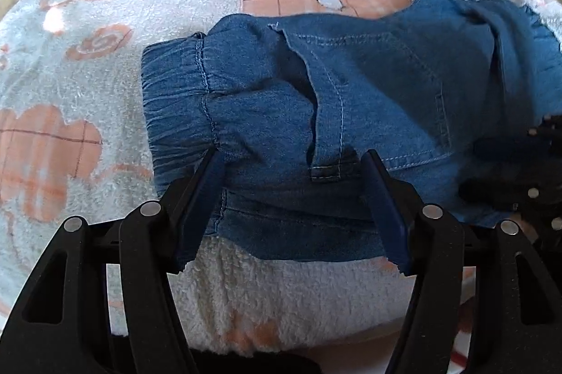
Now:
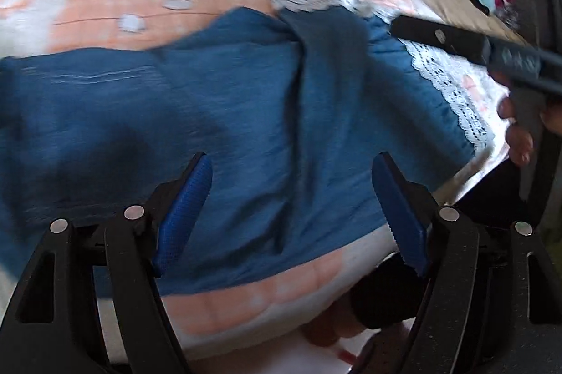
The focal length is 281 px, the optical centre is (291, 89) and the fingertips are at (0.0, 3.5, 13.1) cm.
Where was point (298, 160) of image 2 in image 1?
[507, 129]
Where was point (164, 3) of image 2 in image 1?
out of view
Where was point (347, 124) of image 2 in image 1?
[535, 98]
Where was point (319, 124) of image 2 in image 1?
[515, 97]
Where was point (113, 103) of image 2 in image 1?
[363, 63]
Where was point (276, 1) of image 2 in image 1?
out of view
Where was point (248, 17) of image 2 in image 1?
[439, 0]
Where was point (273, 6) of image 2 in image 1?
out of view
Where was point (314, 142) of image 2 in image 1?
[517, 110]
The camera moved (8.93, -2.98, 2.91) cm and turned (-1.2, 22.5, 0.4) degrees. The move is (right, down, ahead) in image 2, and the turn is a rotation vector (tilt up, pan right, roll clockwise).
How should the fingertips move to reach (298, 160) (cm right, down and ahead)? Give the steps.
In image 1: (507, 129)
Lens distortion: too large to triangulate
Depth by eye ≈ 19.1 cm
Right of the camera ≈ 0.5 cm
Down from the camera ≈ 5.0 cm
From the fingertips = (right, down, depth) - fingertips = (0.5, 5.0, 19.1) - (0.0, 3.5, 13.1) = (0.5, 1.5, 6.0) cm
Between the fingers? no
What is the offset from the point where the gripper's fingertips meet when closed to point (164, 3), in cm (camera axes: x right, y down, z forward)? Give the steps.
In image 1: out of view, so can't triangulate
Depth by eye ≈ 27.6 cm
Right of the camera ≈ -14.0 cm
Down from the camera ≈ -9.4 cm
From the fingertips = (right, down, depth) - fingertips = (-14.0, -9.4, 27.6) - (0.0, 3.5, 13.1) = (-14.0, -12.9, 14.5) cm
Between the fingers? no
